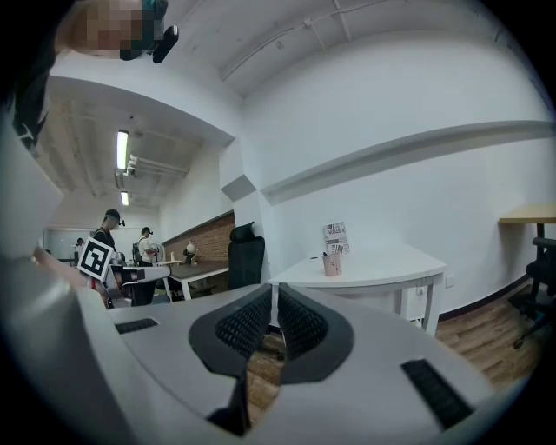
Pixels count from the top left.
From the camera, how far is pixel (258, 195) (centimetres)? 131.9 cm
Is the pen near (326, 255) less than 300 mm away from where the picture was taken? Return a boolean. false
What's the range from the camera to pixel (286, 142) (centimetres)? 116.9 cm
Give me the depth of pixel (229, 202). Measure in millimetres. 1722 mm
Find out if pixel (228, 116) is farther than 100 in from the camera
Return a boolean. false
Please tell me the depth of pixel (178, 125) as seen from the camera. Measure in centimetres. 96.8 cm
